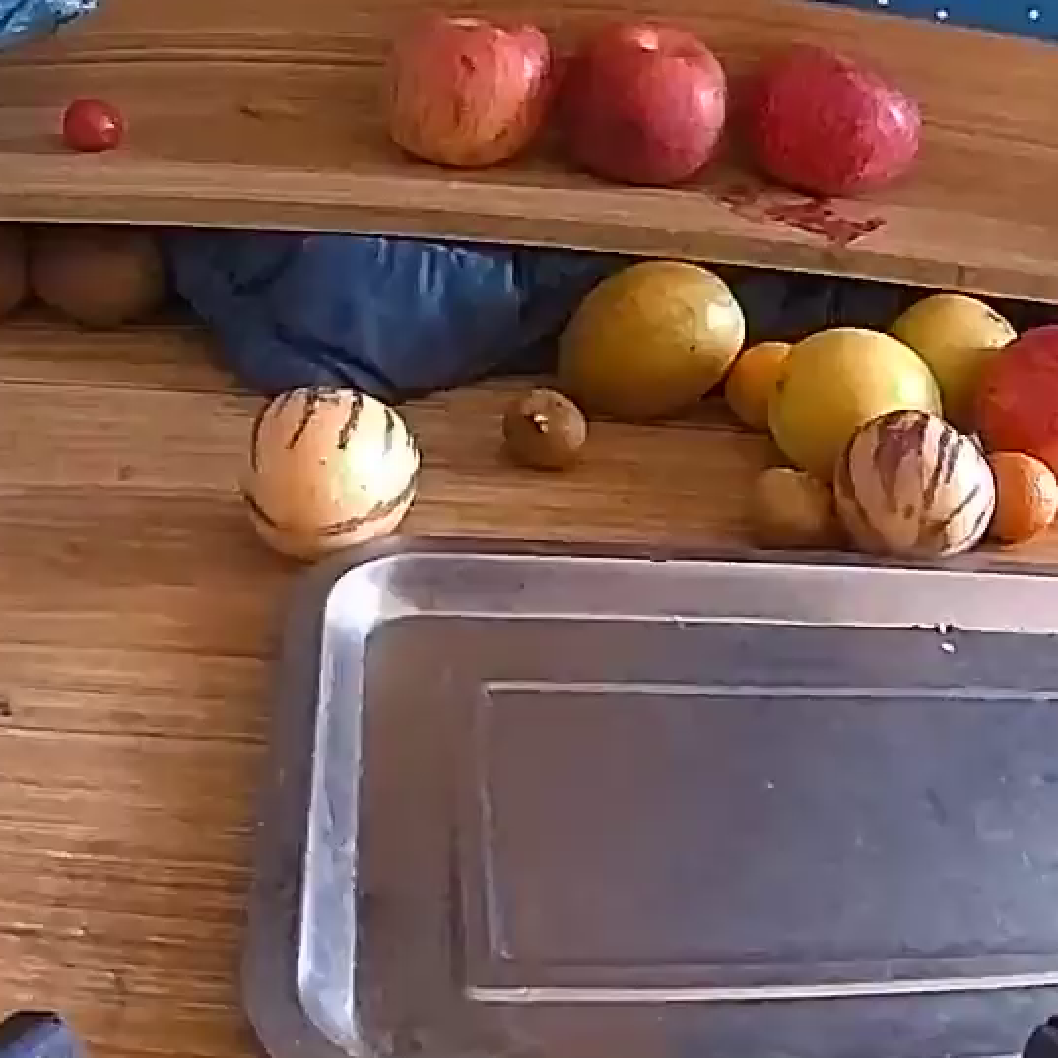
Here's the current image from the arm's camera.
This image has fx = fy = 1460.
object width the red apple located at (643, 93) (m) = 0.06
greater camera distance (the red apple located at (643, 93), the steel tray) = red apple
